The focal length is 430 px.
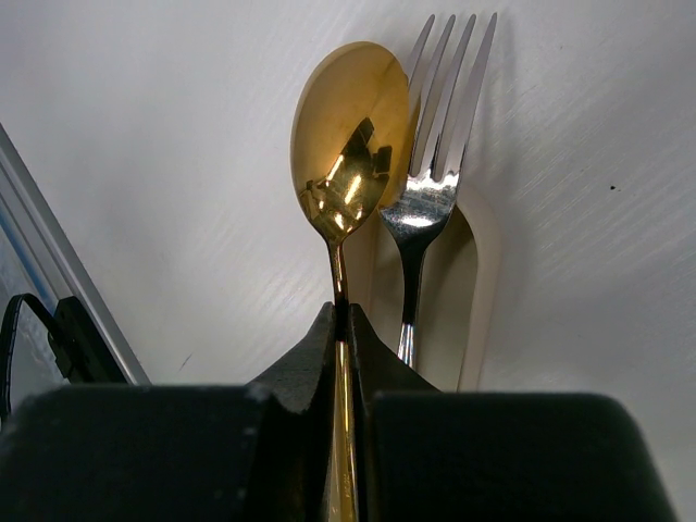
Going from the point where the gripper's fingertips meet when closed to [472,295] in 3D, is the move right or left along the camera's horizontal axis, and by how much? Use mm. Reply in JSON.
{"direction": "right", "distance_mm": 40}

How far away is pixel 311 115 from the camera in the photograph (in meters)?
0.116

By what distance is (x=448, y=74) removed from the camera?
0.381ft

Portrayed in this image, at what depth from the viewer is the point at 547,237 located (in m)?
0.118

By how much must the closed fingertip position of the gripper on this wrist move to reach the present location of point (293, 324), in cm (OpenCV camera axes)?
(-2.2, 1.0, 3.7)

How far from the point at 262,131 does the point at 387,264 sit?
77 mm

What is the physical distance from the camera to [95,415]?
3.3 cm

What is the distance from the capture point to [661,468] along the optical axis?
0.379 feet

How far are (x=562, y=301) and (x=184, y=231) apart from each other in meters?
0.177

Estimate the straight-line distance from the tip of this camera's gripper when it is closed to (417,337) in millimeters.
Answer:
27

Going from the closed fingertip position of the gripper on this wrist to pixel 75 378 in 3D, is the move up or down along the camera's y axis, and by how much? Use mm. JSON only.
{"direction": "down", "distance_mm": 71}

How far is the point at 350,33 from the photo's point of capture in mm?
137

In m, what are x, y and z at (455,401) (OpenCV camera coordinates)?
(0.008, 0.011, 0.033)

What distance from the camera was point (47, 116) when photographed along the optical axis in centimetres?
27.9

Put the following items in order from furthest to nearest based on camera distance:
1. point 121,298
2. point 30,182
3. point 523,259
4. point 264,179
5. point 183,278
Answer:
1. point 30,182
2. point 121,298
3. point 183,278
4. point 264,179
5. point 523,259

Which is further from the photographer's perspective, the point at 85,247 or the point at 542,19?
the point at 85,247

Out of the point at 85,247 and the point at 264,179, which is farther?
the point at 85,247

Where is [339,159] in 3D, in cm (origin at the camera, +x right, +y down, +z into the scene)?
(-0.3, -2.7, 11.4)

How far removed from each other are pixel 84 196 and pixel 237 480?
30.1 centimetres

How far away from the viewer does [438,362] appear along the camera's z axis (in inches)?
5.60

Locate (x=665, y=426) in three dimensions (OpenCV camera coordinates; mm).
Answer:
(84, 44, 113)

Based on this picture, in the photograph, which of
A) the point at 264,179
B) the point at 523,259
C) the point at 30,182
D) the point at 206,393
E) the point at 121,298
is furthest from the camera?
the point at 30,182

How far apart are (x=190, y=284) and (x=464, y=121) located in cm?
16.9

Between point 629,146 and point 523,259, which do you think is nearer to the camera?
point 629,146

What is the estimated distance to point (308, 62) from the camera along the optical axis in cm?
14.9

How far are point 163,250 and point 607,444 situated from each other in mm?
238

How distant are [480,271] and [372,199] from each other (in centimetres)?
3.9
